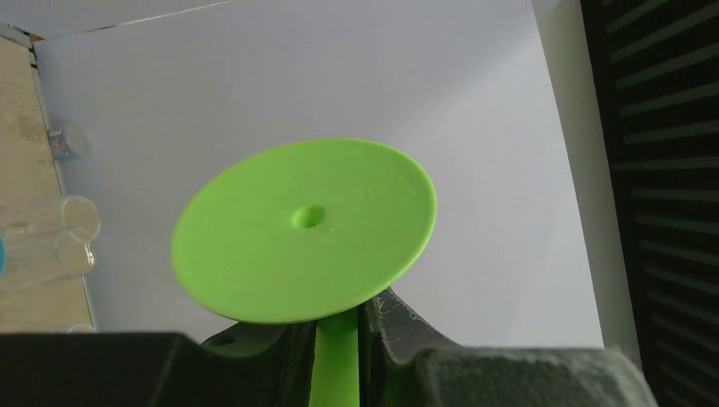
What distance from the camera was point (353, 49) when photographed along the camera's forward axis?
693mm

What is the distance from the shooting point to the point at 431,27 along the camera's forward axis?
0.69 metres

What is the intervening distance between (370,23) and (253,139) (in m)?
0.32

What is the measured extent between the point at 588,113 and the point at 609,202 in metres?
0.52

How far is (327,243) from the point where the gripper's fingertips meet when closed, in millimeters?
50

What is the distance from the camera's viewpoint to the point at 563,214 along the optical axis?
2.286 ft

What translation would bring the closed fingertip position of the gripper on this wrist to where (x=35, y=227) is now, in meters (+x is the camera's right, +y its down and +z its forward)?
(-0.349, -0.003, 0.241)

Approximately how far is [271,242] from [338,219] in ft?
0.07

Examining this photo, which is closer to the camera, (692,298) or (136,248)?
(136,248)

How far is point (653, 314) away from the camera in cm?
194.6

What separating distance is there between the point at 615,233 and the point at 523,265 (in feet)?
5.80

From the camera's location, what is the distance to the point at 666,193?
173.8cm

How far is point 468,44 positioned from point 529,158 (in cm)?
24.6

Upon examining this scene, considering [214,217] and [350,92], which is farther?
[350,92]

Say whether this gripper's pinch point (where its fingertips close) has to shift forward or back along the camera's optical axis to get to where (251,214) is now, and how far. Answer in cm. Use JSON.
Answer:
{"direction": "back", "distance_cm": 3.7}

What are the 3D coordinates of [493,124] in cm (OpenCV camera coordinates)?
(24.6, -15.8, 69.4)

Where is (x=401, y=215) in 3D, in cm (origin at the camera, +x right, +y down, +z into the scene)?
(1.1, 0.3, 10.6)

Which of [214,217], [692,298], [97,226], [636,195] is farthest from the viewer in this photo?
[636,195]

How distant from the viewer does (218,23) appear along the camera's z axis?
693mm

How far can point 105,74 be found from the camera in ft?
2.27

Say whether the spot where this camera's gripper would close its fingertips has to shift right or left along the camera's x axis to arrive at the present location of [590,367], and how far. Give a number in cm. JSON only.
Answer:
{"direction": "right", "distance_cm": 2.8}

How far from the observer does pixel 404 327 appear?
85mm

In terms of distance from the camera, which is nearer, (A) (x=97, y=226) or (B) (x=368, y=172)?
(B) (x=368, y=172)

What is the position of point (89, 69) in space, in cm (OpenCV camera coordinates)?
(-52.9, -26.3, 69.1)

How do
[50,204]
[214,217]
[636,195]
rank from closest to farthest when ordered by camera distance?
1. [214,217]
2. [50,204]
3. [636,195]

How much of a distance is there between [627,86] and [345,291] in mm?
2297

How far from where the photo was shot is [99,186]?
0.69 meters
